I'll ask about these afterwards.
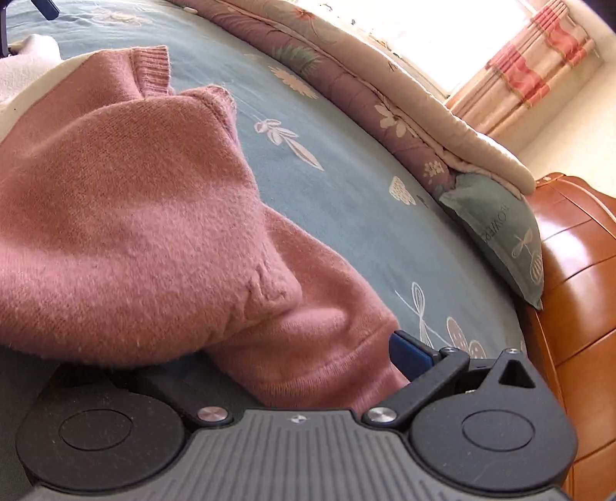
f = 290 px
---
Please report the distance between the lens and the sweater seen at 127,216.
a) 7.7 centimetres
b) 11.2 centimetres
a) 7.7 centimetres

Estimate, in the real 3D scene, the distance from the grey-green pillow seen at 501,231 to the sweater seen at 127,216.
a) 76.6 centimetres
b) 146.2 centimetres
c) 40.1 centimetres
a) 76.6 centimetres

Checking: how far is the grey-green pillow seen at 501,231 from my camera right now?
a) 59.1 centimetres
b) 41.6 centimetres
a) 59.1 centimetres

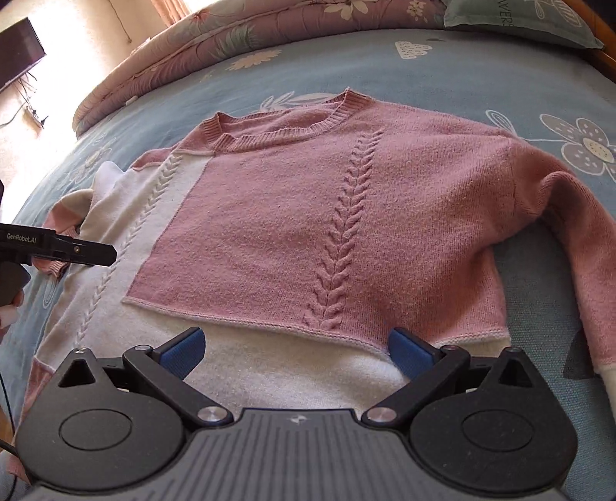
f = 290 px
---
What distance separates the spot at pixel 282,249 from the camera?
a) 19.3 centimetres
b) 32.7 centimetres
a) 19.3 centimetres

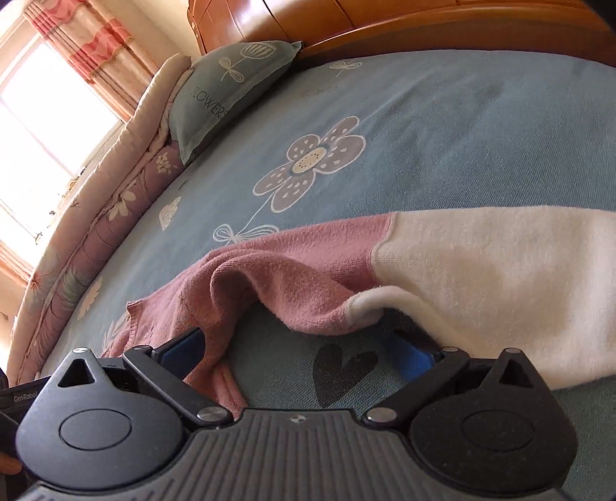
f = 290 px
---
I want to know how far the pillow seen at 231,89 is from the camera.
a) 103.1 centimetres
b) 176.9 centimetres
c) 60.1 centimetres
c) 60.1 centimetres

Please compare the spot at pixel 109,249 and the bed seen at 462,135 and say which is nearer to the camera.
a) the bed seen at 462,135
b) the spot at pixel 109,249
a) the bed seen at 462,135

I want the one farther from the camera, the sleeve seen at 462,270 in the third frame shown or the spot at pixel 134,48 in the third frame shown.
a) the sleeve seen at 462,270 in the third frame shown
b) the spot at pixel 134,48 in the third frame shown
b) the spot at pixel 134,48 in the third frame shown

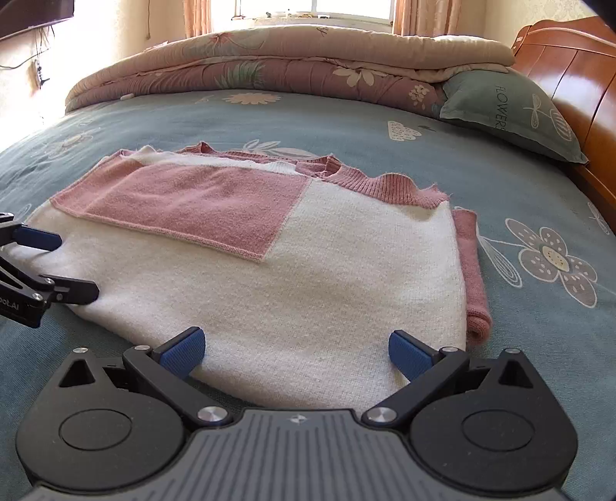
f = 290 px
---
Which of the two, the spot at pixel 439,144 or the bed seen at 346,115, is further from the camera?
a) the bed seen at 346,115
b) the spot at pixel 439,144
a) the bed seen at 346,115

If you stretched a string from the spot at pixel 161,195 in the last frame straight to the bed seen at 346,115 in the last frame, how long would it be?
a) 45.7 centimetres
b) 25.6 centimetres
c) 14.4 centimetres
a) 45.7 centimetres

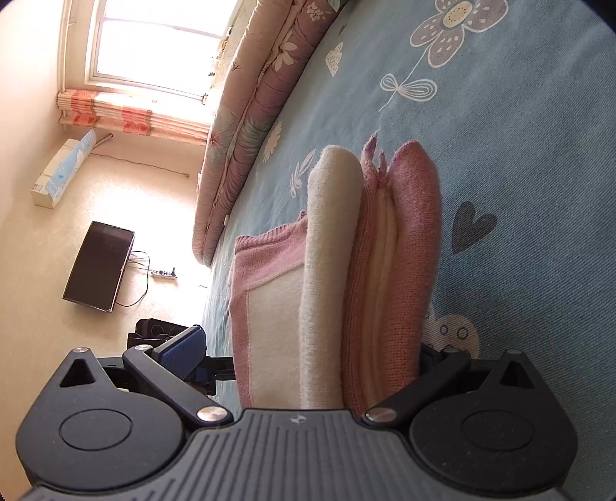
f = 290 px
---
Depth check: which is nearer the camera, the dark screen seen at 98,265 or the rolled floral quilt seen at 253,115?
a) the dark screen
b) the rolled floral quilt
b) the rolled floral quilt

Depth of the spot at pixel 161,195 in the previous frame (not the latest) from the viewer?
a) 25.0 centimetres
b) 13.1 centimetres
a) 25.0 centimetres

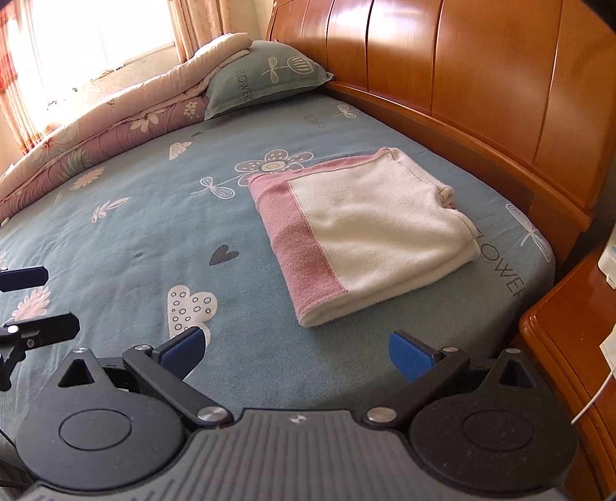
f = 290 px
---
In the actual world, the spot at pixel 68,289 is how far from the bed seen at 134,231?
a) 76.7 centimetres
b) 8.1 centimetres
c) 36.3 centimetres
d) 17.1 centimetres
d) 17.1 centimetres

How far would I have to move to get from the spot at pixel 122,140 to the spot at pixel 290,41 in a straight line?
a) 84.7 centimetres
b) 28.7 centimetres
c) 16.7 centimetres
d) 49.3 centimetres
a) 84.7 centimetres

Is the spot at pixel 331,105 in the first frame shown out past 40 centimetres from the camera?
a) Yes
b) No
a) Yes

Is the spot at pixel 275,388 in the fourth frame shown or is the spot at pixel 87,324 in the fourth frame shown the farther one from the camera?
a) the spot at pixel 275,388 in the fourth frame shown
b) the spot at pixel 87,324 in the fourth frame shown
b) the spot at pixel 87,324 in the fourth frame shown

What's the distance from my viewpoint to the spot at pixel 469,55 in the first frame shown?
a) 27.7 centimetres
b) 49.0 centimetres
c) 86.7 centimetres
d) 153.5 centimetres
d) 153.5 centimetres

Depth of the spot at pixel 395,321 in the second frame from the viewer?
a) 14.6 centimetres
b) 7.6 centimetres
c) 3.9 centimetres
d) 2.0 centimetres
a) 14.6 centimetres

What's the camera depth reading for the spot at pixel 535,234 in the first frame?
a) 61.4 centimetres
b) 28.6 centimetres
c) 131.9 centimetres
a) 61.4 centimetres

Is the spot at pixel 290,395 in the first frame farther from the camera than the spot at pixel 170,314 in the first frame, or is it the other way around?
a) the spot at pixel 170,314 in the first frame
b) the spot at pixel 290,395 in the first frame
b) the spot at pixel 290,395 in the first frame

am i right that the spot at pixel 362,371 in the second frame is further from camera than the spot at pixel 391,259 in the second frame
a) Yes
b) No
b) No

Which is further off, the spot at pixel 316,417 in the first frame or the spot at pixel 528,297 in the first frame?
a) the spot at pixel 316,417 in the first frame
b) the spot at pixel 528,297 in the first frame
b) the spot at pixel 528,297 in the first frame

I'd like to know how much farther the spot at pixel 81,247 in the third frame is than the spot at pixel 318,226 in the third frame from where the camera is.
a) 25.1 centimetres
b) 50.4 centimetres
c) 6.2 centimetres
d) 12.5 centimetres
b) 50.4 centimetres

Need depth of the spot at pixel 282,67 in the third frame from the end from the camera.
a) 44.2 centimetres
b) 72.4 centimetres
b) 72.4 centimetres

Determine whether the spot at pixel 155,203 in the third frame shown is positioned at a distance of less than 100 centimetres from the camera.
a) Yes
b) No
a) Yes

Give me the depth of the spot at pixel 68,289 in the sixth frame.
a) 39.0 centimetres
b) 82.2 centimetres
a) 39.0 centimetres

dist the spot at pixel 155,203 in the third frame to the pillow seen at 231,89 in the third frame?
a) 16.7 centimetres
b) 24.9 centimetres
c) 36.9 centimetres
c) 36.9 centimetres

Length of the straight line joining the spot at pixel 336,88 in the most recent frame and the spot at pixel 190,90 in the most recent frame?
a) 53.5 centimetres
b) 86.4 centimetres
a) 53.5 centimetres

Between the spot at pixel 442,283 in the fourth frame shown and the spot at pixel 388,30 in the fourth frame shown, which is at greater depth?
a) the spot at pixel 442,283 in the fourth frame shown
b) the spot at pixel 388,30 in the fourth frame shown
b) the spot at pixel 388,30 in the fourth frame shown

